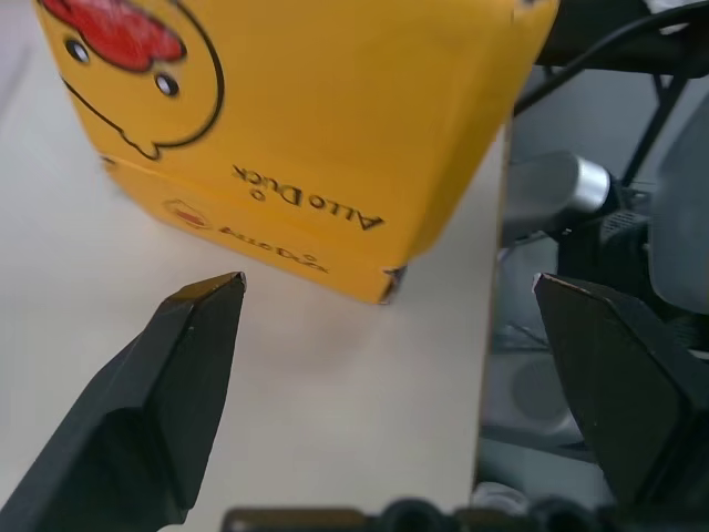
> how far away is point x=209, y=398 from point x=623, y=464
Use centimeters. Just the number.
7.3
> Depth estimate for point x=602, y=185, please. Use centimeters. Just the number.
43.2
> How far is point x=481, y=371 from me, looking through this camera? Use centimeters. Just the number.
24.5
